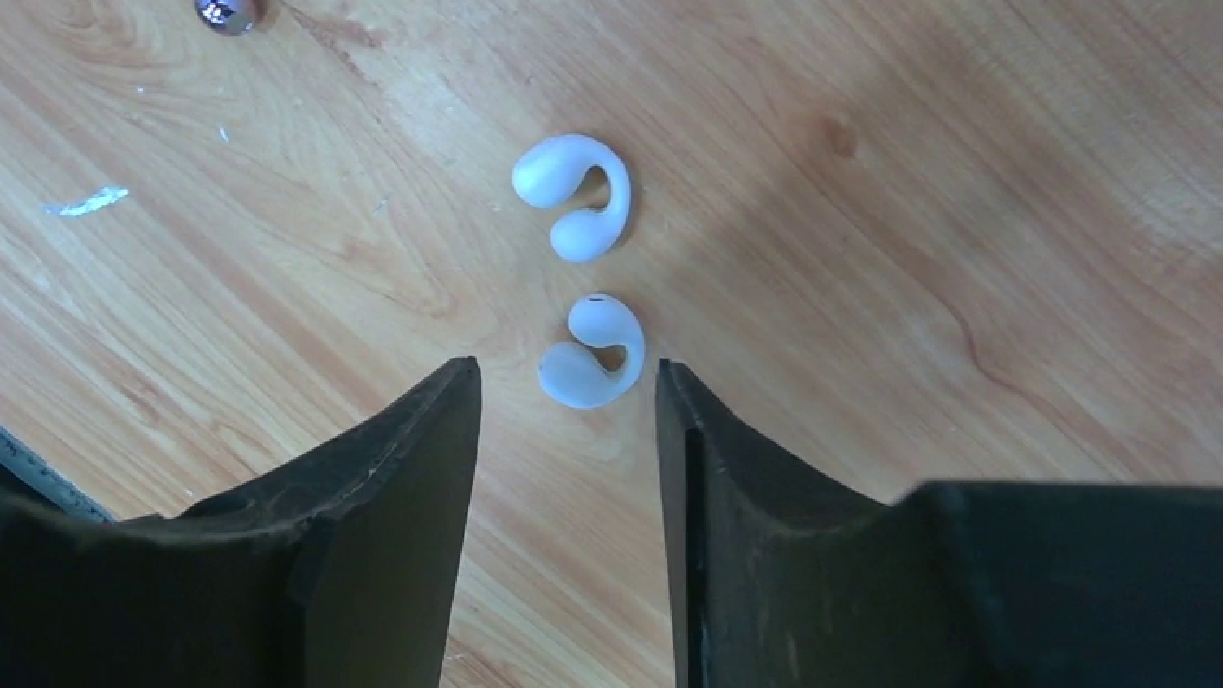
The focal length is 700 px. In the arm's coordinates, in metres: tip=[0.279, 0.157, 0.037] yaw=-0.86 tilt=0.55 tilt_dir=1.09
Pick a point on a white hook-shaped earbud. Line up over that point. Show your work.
White hook-shaped earbud: at (583, 386)
Going straight down, the gripper lands at: (579, 344)
Error right in the picture ≈ 0.001 m
Error up in the picture ≈ -0.011 m
Picture right, in the arm's axes = (cos(yaw), sin(yaw)) = (cos(-0.86), sin(-0.86)) = (0.652, -0.758)
Picture up, in the arm's axes = (-sin(yaw), cos(yaw)) = (0.758, 0.652)
Move = error right × picture right + error up × picture up = 0.001 × (0.652, -0.758) + (-0.011) × (0.758, 0.652) = (-0.008, -0.008) m
Goal = tip + move = (0.279, 0.157) + (-0.008, -0.008) = (0.271, 0.149) m
Length of the move = √((-0.008)² + (-0.008)²) = 0.011 m
Already lined up (within 0.02 m)? 0.011 < 0.02, so yes
